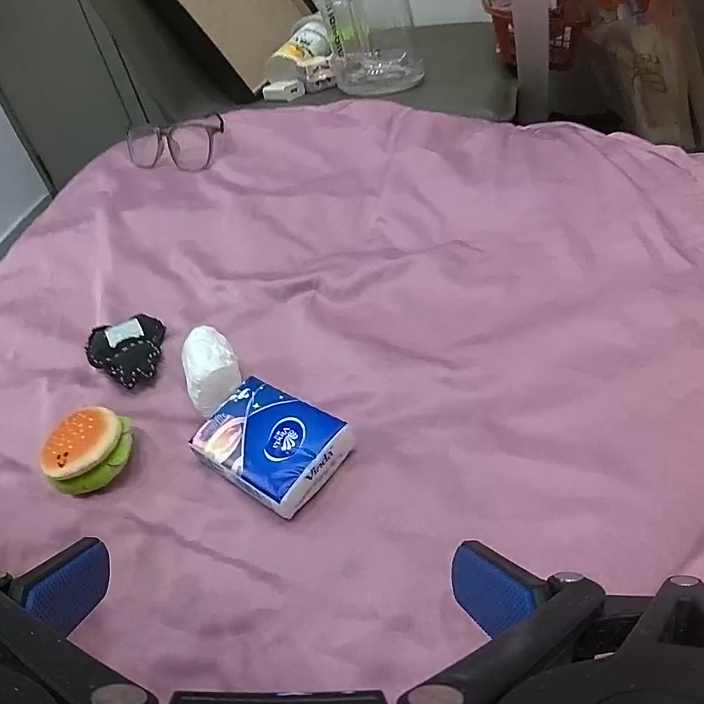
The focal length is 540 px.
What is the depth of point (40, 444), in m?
0.34
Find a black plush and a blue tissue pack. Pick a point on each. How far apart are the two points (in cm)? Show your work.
Black plush: at (132, 362), depth ≈ 34.7 cm
Blue tissue pack: at (277, 447), depth ≈ 25.9 cm
Difference across the image ≈ 10.8 cm
Depth difference = 34.7 − 25.9 = 8.8 cm
Straight-line distance = √(difference across the image² + depth difference²) = √(10.8² + 8.8²) = 13.9 cm
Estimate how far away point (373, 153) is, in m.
0.43
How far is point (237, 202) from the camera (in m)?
0.43
